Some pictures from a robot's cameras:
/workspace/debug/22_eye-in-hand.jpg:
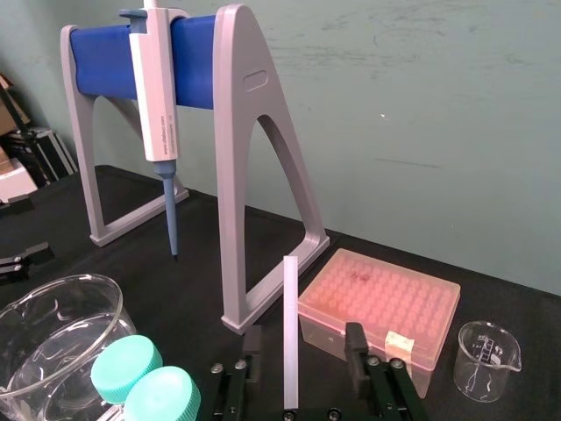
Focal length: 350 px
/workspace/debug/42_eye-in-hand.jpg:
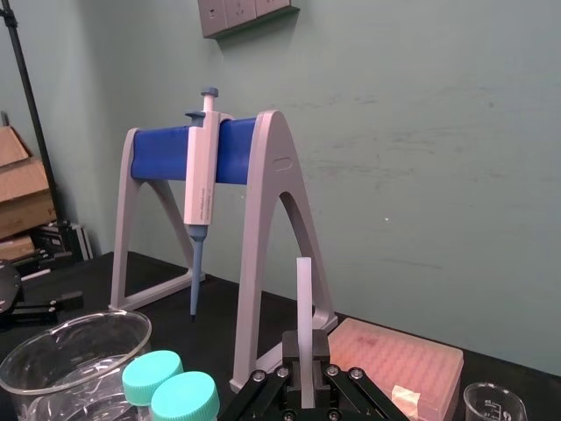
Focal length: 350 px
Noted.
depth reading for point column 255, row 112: 82.7 centimeters
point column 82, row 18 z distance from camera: 118.5 centimeters
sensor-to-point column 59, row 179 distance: 165.4 centimeters
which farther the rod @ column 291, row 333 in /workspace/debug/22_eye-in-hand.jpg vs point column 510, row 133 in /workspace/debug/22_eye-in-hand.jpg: Point column 510, row 133 in /workspace/debug/22_eye-in-hand.jpg
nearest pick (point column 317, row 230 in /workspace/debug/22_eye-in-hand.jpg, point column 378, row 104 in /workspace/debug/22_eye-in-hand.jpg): Point column 317, row 230 in /workspace/debug/22_eye-in-hand.jpg
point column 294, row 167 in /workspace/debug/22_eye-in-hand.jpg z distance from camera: 34.5 centimeters
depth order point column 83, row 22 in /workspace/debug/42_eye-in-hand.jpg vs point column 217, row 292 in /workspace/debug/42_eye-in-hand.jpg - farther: Point column 83, row 22 in /workspace/debug/42_eye-in-hand.jpg
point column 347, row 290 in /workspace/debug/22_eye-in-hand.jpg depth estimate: 30.2 centimeters
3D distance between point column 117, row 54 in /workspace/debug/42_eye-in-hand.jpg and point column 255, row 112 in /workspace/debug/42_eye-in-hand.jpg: 61.9 centimeters
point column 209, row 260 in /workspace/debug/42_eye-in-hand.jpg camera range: 105.5 centimeters
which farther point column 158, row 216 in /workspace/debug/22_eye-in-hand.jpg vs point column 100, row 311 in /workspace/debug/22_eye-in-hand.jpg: Point column 158, row 216 in /workspace/debug/22_eye-in-hand.jpg
